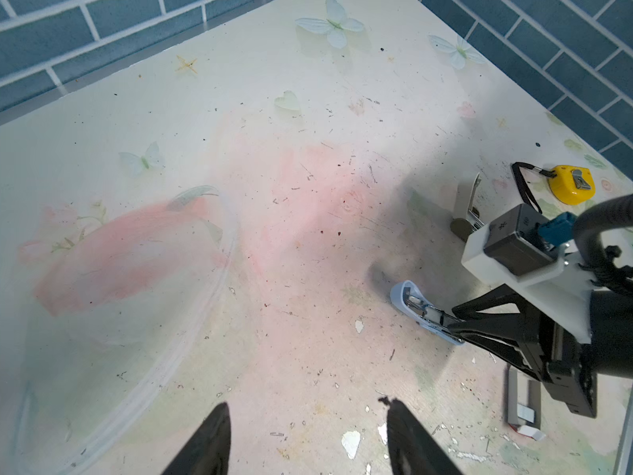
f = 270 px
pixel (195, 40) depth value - 38.3 cm
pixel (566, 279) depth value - 17.8 cm
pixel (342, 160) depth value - 36.0 cm
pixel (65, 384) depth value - 20.3 cm
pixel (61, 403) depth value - 19.8 cm
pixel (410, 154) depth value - 39.3 cm
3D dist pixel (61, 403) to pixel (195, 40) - 42.2 cm
